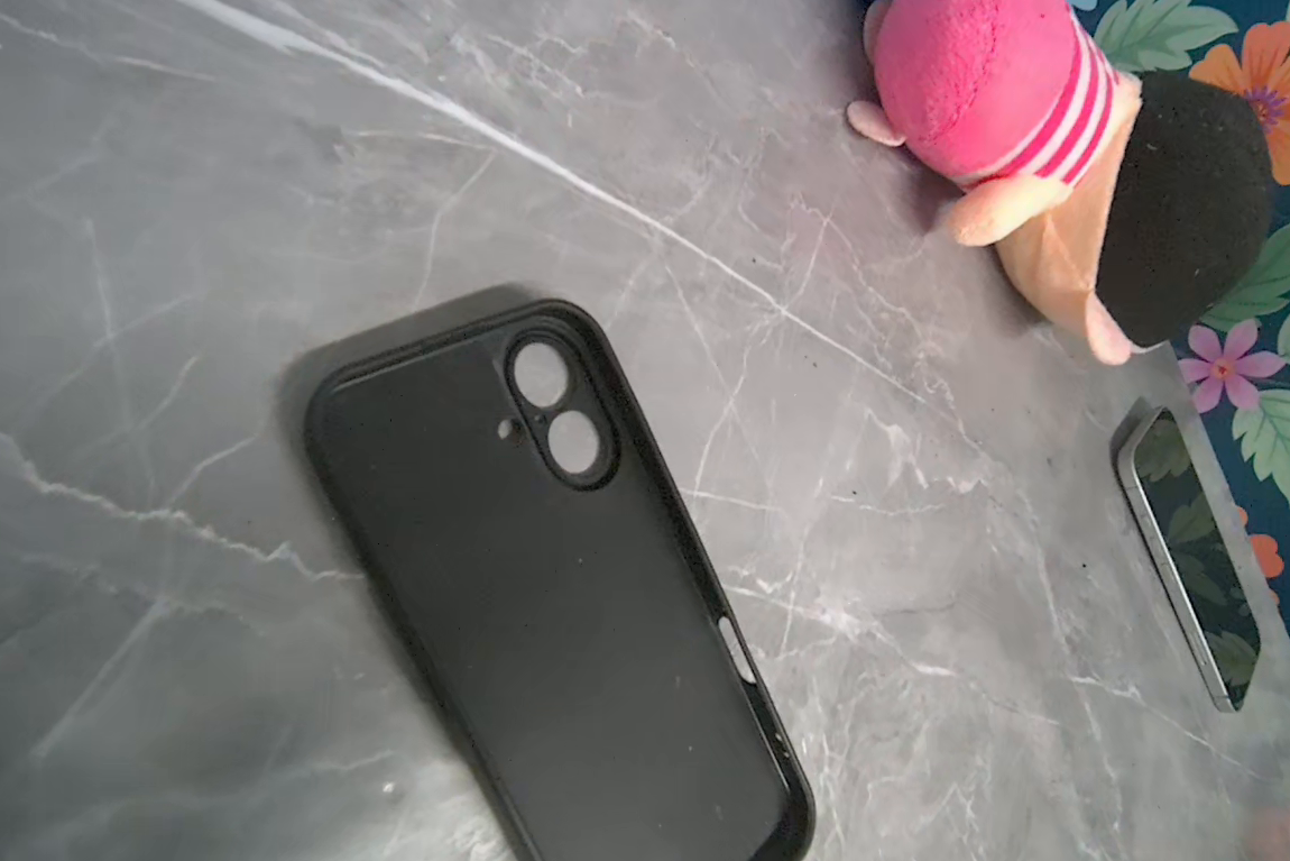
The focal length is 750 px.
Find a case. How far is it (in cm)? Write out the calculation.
Pixel: (558, 639)
Edge pixels: (439, 716), (715, 574)
Span in the image = sqrt((715 - 439)^2 + (716 - 574)^2) = 310 px
Real span: about 7.8 cm
Depth = focal length * real span / span in the image = 750 * 7.8 / 310 = 18.9 cm
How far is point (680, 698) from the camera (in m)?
0.197
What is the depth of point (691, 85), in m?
0.247
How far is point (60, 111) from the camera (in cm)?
14.0
